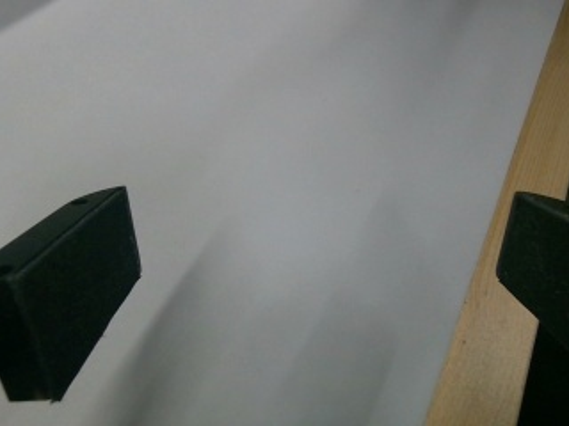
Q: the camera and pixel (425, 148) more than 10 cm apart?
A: yes
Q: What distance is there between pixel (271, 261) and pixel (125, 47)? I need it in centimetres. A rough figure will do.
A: approximately 13 cm
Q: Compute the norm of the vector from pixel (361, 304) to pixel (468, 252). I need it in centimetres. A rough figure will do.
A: approximately 5 cm
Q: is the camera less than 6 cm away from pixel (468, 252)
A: no
